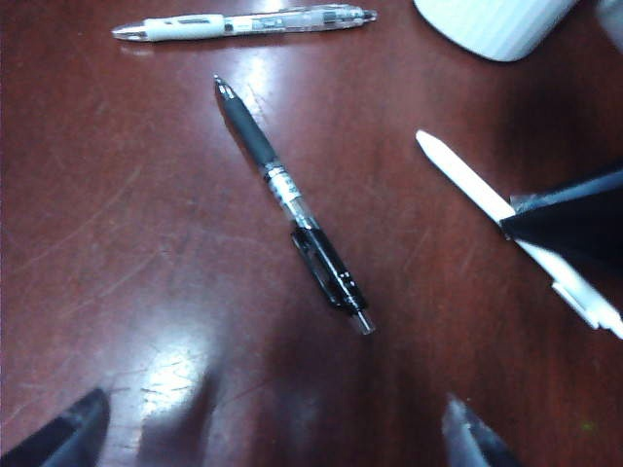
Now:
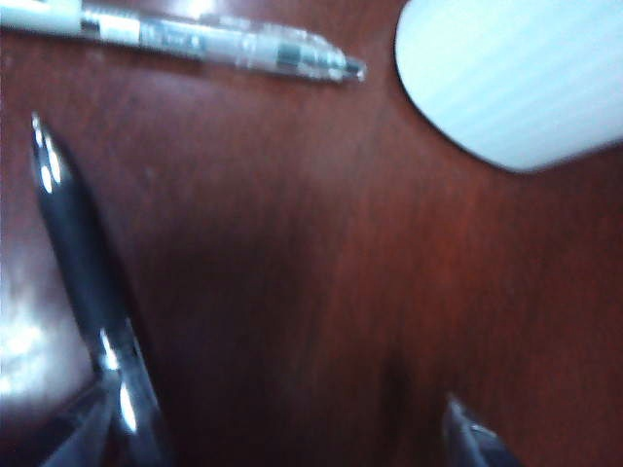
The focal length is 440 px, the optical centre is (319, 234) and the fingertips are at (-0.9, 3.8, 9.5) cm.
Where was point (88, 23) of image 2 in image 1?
[227, 25]
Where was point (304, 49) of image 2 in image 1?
[337, 12]
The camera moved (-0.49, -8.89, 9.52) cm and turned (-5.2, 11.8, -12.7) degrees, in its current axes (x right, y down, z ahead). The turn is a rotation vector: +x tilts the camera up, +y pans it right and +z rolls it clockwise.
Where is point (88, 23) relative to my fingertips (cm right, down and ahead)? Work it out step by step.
In image 1: (227, 25)
Lens distortion: small
With the camera's turn undone = (227, 25) rotated by (5.2, -11.8, 12.7) degrees = (180, -68)
Shift in x = 180 − 88 = 92 px
Pixels from centre = 180 − 319 = -139 px
Depth = (focal length × move right − pixels from centre × move ahead) / shift = (440 × (-0.49) − (-139) × 9.52) / 92 = (-215.6 − (-1323.28)) / 92 = 1107.68 / 92 = 12.0 cm
Right of the camera = (x − centre x) × depth / focal length = (88 − 319) × 12.0 / 440 = -6.3 cm
Down from the camera = (y − centre y) × depth / focal length = (23 − 234) × 12.0 / 440 = -5.8 cm
From the fingertips = (right, down, depth) − fingertips = (-6.3, -5.8, 12.0) − (-0.9, 3.8, 9.5) = (-5.4, -9.6, 2.5) cm
If I closed now, would that point be between the fingertips? no
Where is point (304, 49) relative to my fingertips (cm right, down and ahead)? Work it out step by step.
In image 1: (337, 12)
Lens distortion: small
With the camera's turn undone = (337, 12) rotated by (5.2, -11.8, 12.7) degrees = (301, -41)
Shift in y = -41 − 49 = -90 px
Pixels from centre = -41 − 234 = -275 px
Depth = (focal length × move down − pixels from centre × move ahead) / shift = (440 × (-8.89) − (-275) × 9.52) / (-90) = (-3911.6 − (-2618)) / (-90) = -1293.6 / (-90) = 14.4 cm
Right of the camera = (x − centre x) × depth / focal length = (304 − 319) × 14.4 / 440 = -0.5 cm
Down from the camera = (y − centre y) × depth / focal length = (49 − 234) × 14.4 / 440 = -6.1 cm
From the fingertips = (right, down, depth) − fingertips = (-0.5, -6.1, 14.4) − (-0.9, 3.8, 9.5) = (0.4, -9.9, 4.9) cm
If I closed now, would that point be between the fingertips? no
